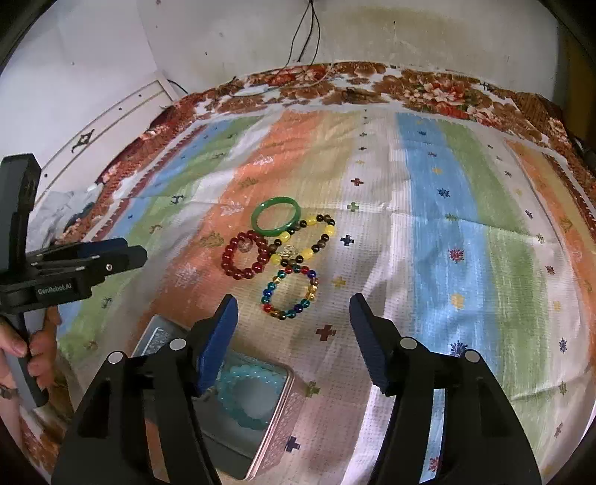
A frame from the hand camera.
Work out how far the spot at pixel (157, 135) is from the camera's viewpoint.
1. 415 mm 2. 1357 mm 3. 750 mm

3

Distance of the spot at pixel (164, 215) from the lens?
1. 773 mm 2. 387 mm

2

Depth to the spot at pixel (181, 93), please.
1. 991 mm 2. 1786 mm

1

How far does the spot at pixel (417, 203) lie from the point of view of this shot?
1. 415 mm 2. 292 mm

2

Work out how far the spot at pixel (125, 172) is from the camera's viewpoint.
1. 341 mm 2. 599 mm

2

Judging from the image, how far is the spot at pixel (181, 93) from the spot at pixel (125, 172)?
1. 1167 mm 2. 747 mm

2

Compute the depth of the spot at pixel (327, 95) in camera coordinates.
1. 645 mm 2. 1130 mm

1

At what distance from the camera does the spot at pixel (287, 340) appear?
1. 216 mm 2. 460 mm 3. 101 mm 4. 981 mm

1

